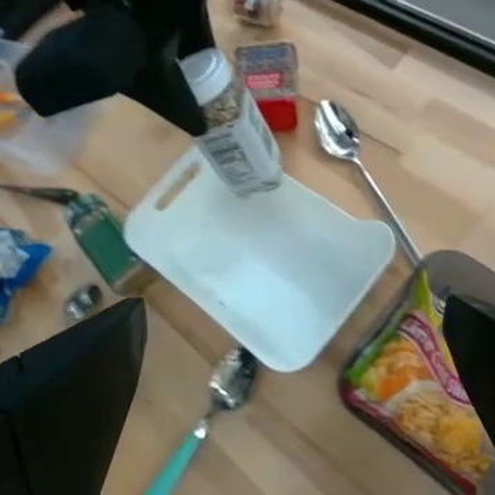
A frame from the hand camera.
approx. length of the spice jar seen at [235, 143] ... 4.3 in
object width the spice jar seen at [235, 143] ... 1.9 in
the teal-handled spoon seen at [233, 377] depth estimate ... 15.1 in
